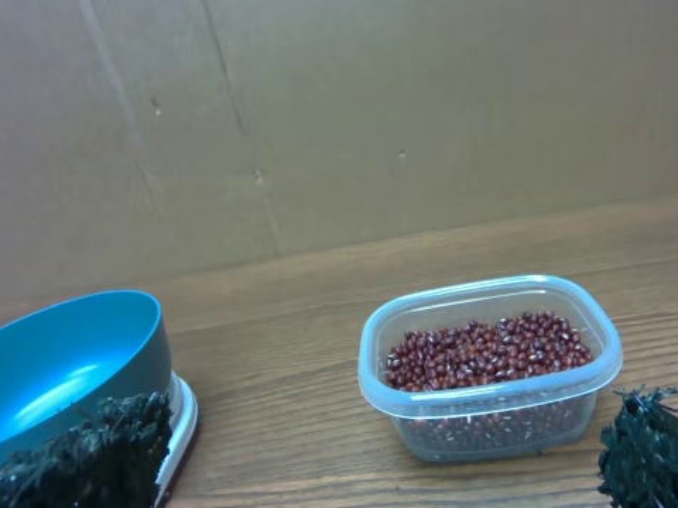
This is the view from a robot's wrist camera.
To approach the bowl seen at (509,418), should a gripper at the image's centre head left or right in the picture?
Right.
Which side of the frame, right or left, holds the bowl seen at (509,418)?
Right.
